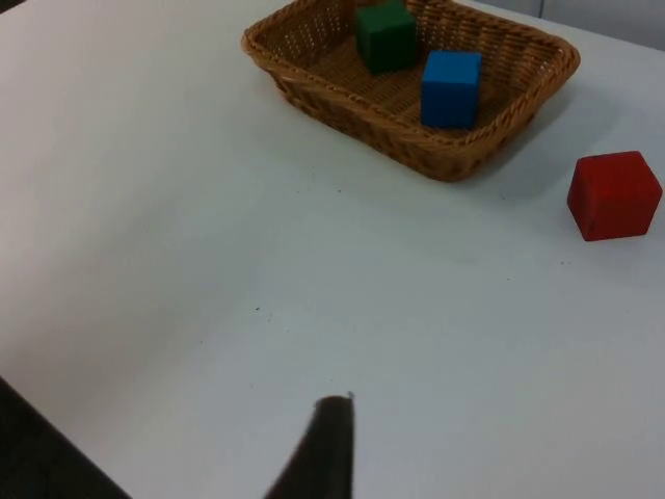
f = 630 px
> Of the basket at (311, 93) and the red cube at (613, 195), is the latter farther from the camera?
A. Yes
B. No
B. No
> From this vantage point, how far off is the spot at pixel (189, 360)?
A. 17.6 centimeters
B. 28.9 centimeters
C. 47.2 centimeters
C. 47.2 centimeters
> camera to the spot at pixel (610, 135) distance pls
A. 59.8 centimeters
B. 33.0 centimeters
A. 59.8 centimeters
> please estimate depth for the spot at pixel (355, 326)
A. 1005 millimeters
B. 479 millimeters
B. 479 millimeters
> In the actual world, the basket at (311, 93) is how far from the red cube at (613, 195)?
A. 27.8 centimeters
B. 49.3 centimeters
A. 27.8 centimeters
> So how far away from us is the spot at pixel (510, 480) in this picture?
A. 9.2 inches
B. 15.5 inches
B. 15.5 inches
